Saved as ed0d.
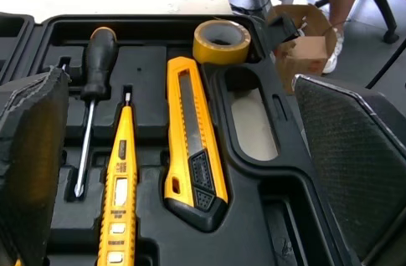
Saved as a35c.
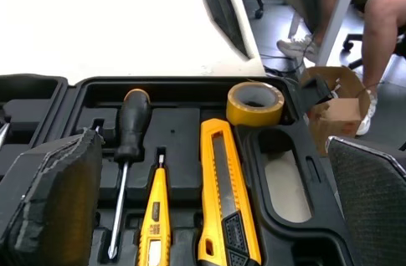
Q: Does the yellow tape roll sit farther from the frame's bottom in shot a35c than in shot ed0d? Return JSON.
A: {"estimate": "no"}
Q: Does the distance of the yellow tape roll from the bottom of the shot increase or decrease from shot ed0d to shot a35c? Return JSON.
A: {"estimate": "decrease"}
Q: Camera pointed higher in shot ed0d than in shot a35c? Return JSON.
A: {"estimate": "no"}
